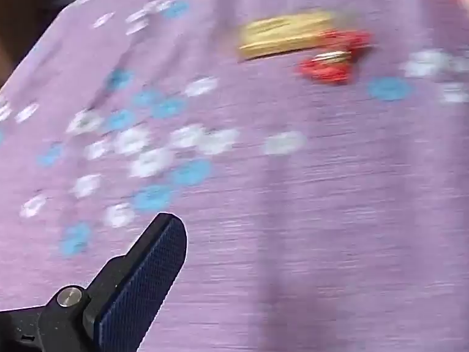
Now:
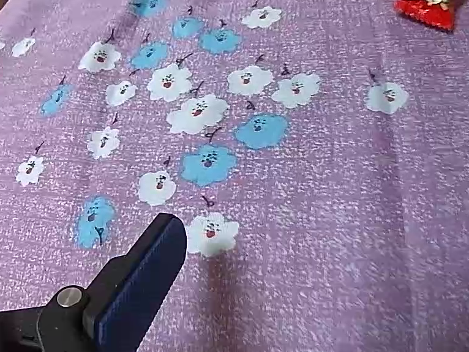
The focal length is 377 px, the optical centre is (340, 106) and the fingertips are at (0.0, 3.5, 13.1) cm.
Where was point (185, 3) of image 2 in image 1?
[147, 78]
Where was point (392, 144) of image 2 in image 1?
[282, 178]
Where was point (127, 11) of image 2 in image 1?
[104, 85]
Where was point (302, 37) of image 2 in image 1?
[227, 100]
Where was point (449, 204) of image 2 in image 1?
[322, 221]
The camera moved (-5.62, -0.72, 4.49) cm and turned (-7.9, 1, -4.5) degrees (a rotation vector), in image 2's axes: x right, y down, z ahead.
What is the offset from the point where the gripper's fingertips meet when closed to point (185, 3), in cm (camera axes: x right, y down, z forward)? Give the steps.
Match in image 1: (147, 78)
Lens distortion: too large to triangulate
Depth by eye ≈ 20.8 cm
Right of the camera ≈ -9.3 cm
Down from the camera ≈ -6.2 cm
From the fingertips = (right, down, depth) − fingertips = (-9.3, -6.2, 20.8) − (0.0, 3.5, 13.1) = (-9.3, -9.7, 7.7) cm
Would the fingertips close on that exact spot? no
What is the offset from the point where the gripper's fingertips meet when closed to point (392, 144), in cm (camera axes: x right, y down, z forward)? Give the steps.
Match in image 1: (282, 178)
Lens distortion: small
Corrected for the turn = (282, 178) rotated by (7.9, -1, 4.5) degrees = (273, 120)
Shift in x = 273 − 392 = -119 px
Pixels from centre = 273 − 340 = -67 px
Depth = (focal length × move right − pixels from centre × move ahead) ÷ shift = (377 × (-5.62) − (-67) × 4.49) ÷ (-119) = (-2118.74 − (-300.83)) ÷ (-119) = -1817.91 ÷ (-119) = 15.3 cm
Right of the camera = (x − centre x) × depth ÷ focal length = (392 − 340) × 15.3 ÷ 377 = 2.1 cm
Down from the camera = (y − centre y) × depth ÷ focal length = (144 − 106) × 15.3 ÷ 377 = 1.5 cm
From the fingertips = (right, down, depth) − fingertips = (2.1, 1.5, 15.3) − (0.0, 3.5, 13.1) = (2.1, -2.0, 2.2) cm
Would the fingertips close on that exact spot? no
